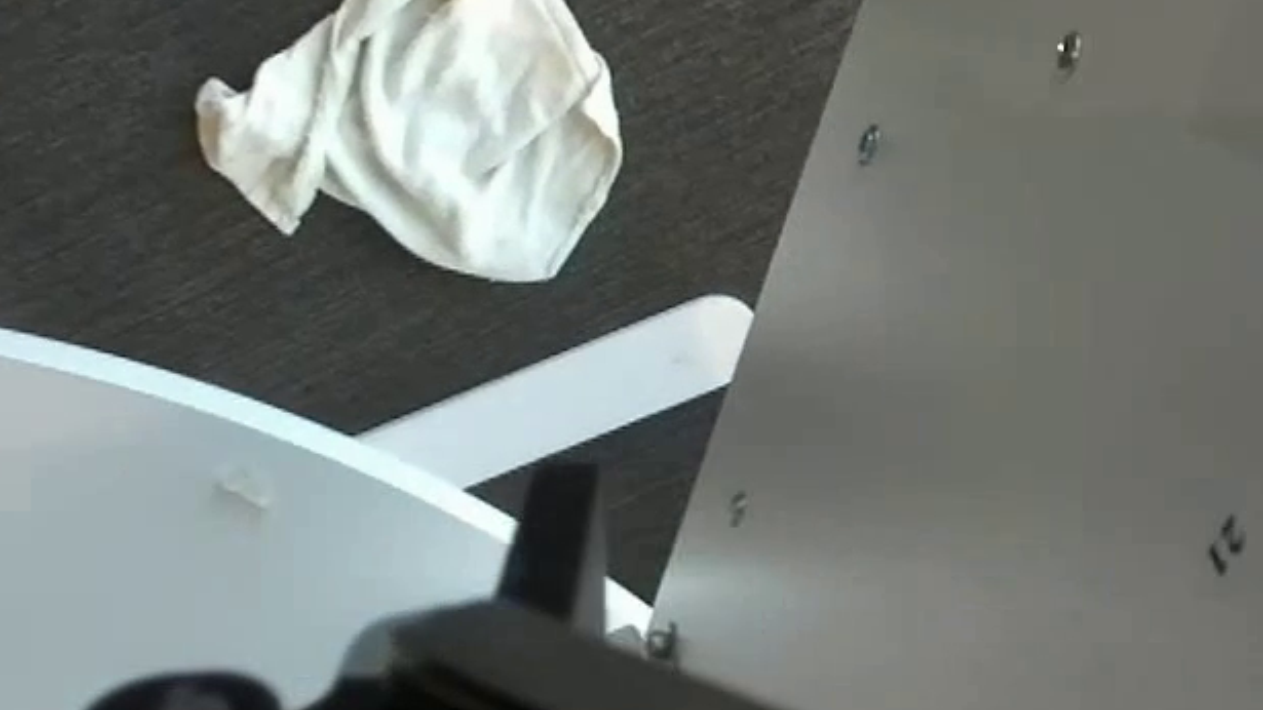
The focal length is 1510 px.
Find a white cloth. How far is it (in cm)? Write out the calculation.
Pixel: (434, 115)
Opposite edges: (347, 0), (576, 241)
Apparent size = sqrt((576 - 347)^2 + (241 - 0)^2) = 332 px
True size: about 26.6 cm
Depth = focal length * true size / apparent size = 1510 * 26.6 / 332 = 121.0 cm
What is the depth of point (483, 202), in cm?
123.2
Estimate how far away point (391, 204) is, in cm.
122.4
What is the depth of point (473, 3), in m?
1.166
